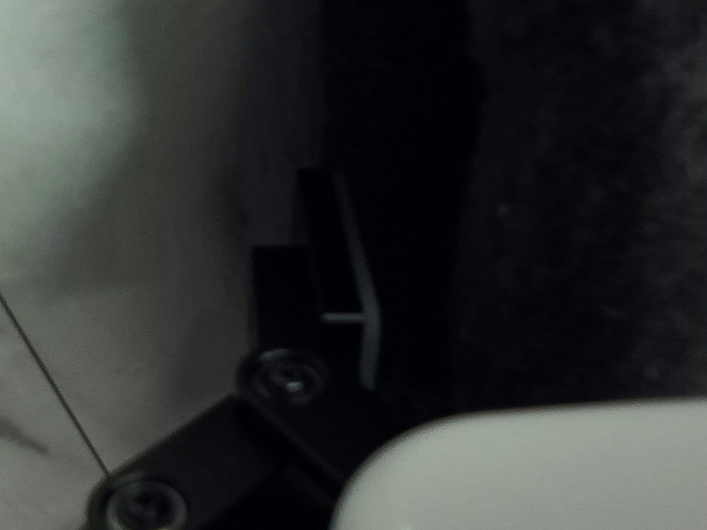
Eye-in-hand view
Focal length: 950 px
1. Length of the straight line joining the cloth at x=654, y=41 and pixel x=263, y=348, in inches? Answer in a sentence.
The vector from the cloth at x=654, y=41 to pixel x=263, y=348 has a length of 2 in.
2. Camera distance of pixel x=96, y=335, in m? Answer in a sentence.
The range from the camera to pixel x=96, y=335 is 0.15 m.
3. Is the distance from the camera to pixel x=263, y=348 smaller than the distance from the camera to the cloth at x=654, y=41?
no
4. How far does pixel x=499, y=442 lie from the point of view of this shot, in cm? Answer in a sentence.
Along the camera's viewing axis, pixel x=499, y=442 is 8 cm out.
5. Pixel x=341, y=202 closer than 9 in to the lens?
yes
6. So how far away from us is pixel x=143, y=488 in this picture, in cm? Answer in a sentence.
The estimated depth of pixel x=143, y=488 from the camera is 10 cm.
